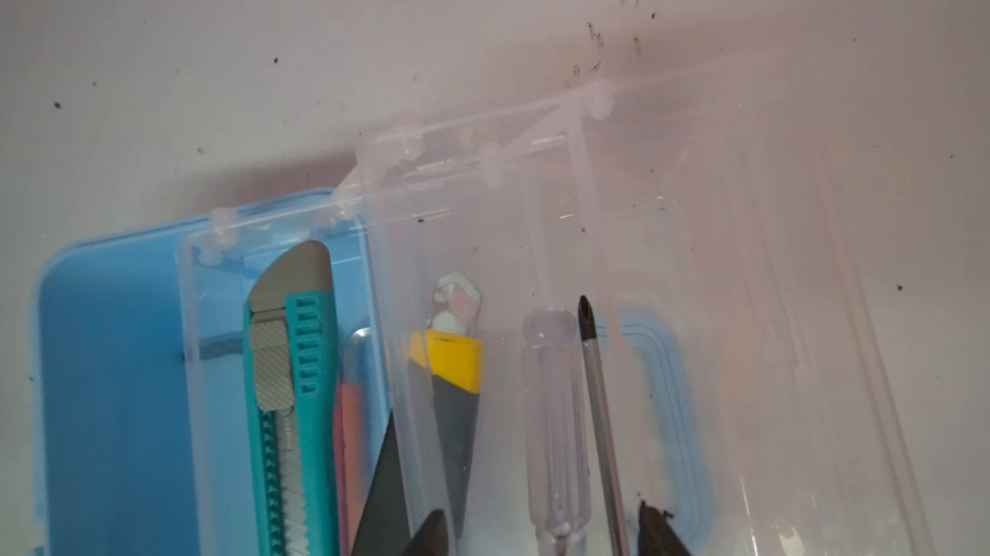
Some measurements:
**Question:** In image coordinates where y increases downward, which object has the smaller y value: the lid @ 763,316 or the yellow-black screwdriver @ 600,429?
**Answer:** The lid

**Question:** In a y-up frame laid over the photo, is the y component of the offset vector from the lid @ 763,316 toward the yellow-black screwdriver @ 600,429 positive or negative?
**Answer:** Negative

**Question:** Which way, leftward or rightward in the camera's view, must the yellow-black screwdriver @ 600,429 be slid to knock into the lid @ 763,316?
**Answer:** Rightward

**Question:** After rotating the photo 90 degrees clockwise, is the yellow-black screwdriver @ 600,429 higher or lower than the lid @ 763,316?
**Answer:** Higher

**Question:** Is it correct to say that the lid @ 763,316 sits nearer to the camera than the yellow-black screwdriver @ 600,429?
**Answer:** No

